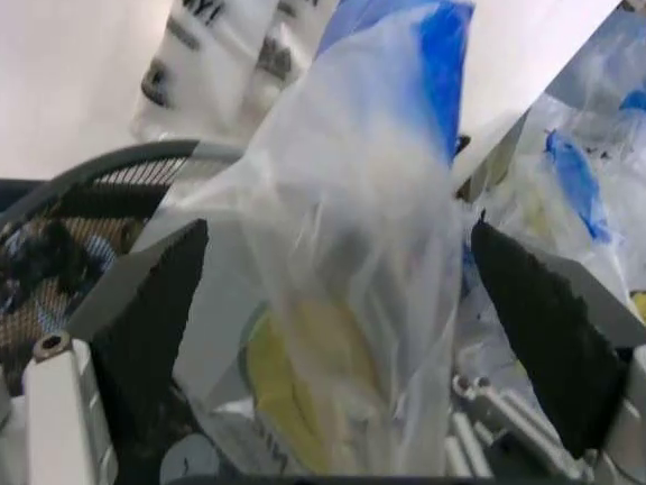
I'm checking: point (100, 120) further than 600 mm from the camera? no
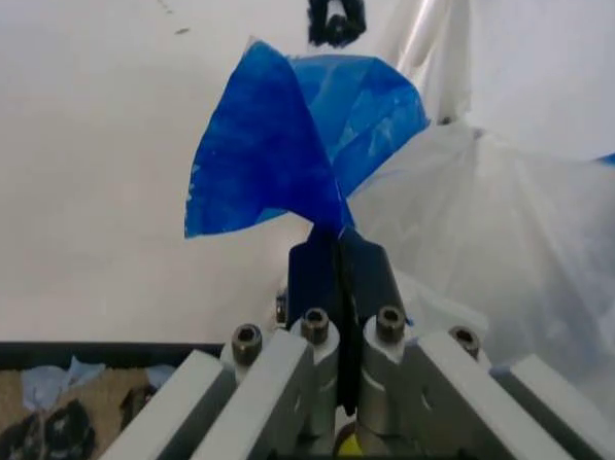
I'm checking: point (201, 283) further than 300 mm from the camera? yes
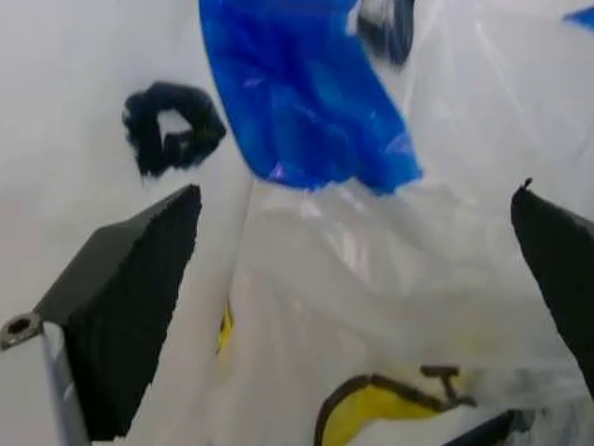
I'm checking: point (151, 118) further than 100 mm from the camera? yes
